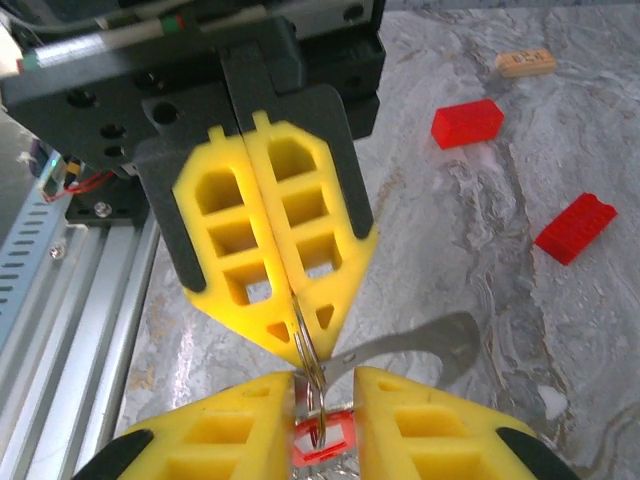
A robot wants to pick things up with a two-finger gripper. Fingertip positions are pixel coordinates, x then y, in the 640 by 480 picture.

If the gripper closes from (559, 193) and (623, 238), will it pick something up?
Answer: Yes

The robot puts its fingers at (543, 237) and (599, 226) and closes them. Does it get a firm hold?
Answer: No

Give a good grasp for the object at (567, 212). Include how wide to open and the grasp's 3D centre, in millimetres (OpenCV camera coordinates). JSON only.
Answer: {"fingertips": [[544, 212], [601, 252]], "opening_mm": 53, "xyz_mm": [213, -7, 329]}

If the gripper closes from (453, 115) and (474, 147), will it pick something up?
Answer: Yes

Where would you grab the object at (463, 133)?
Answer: [[433, 111], [473, 158]]

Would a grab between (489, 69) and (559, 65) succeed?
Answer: Yes

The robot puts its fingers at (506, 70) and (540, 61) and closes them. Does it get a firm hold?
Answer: No

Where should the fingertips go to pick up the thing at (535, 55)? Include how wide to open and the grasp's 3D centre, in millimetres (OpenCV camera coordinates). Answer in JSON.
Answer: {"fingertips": [[488, 69], [558, 62]], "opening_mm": 90, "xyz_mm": [243, -209, 465]}

